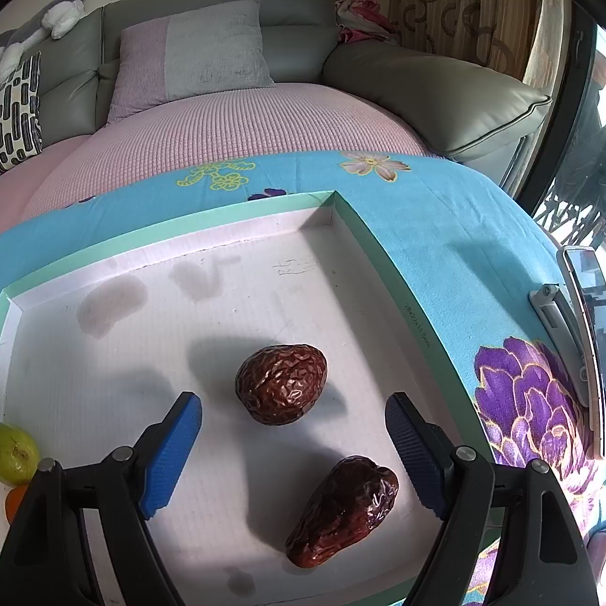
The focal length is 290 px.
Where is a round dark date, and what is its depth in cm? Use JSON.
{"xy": [281, 383], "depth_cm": 11.1}
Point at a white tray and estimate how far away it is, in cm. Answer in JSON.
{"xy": [368, 229], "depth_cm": 16.3}
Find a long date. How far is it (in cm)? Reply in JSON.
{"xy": [344, 508], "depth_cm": 8.3}
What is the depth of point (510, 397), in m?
0.129
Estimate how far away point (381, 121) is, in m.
0.362
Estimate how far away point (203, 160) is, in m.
0.310
